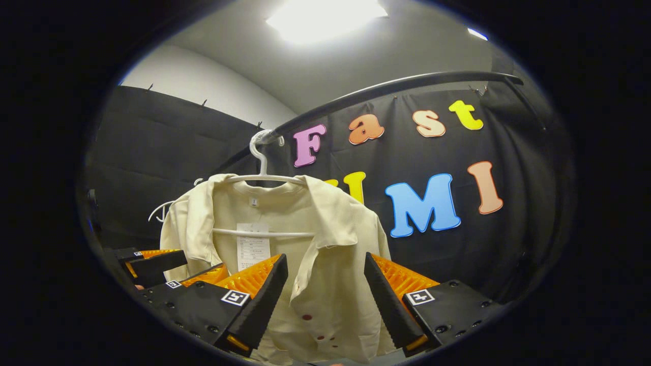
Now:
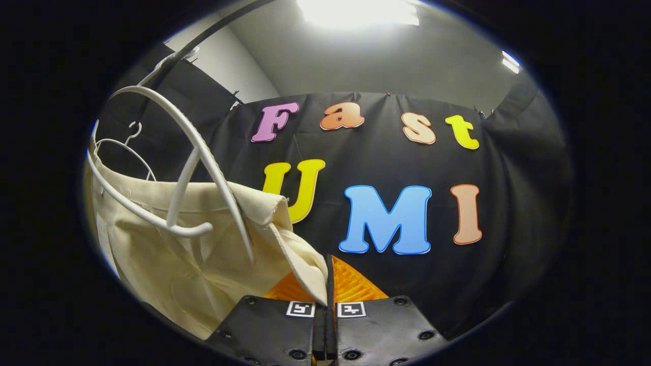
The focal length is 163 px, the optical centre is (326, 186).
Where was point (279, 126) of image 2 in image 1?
[315, 149]
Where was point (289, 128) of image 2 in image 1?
[324, 149]
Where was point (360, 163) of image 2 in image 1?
[391, 166]
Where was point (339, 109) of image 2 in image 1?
[360, 122]
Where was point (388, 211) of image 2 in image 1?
[422, 199]
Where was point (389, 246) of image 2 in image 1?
[428, 226]
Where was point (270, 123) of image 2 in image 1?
[306, 148]
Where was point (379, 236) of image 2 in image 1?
[419, 220]
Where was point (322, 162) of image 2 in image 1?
[363, 173]
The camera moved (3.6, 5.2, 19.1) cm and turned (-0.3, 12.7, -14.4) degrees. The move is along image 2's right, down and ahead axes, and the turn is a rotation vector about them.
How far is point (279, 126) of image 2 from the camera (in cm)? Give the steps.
Same point in image 1: (315, 149)
Lens distortion: too large to triangulate
Depth ≈ 83.9 cm
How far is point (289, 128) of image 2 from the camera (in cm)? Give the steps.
Same point in image 1: (324, 149)
Lens distortion: too large to triangulate
Depth ≈ 83.2 cm
